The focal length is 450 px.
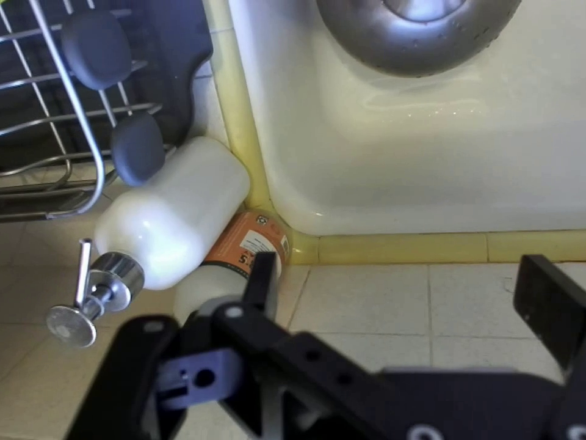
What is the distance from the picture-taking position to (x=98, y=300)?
0.819 ft

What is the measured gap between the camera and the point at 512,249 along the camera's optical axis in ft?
1.250

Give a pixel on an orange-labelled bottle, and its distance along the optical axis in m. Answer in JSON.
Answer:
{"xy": [249, 241], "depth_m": 0.358}

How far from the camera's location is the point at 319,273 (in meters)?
0.414

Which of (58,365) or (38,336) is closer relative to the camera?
(58,365)

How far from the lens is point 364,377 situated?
84 mm

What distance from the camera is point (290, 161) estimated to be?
16.81 inches

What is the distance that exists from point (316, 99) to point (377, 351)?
28.2 centimetres

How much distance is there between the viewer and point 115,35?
257 millimetres

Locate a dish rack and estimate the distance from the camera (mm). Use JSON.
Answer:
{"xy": [39, 110], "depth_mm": 360}

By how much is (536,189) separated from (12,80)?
439 millimetres

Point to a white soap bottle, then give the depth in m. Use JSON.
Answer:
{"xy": [173, 211], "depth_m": 0.296}

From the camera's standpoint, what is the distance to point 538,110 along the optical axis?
1.546 feet

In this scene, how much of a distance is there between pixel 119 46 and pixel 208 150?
4.59 inches

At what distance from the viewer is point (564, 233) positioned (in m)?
0.374

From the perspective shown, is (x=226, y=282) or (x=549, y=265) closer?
(x=549, y=265)

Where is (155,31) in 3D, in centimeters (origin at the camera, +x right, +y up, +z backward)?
(-9.3, 12.8, -30.9)

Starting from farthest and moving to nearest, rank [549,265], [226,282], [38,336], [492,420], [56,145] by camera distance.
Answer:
[38,336] > [56,145] > [226,282] > [549,265] > [492,420]

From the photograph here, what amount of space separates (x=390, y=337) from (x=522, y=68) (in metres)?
0.328

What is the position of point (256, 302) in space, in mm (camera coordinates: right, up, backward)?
(-10, -23, -125)
